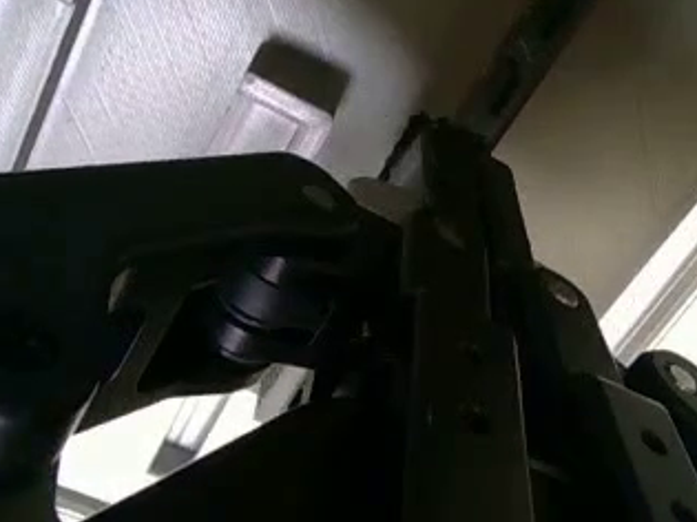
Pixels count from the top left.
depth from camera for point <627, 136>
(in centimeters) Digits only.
16.0

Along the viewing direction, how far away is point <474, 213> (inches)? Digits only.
5.0

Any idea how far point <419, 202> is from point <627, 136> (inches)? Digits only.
2.3

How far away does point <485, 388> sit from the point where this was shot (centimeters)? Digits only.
8.7

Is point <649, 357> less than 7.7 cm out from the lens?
no

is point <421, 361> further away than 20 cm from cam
no

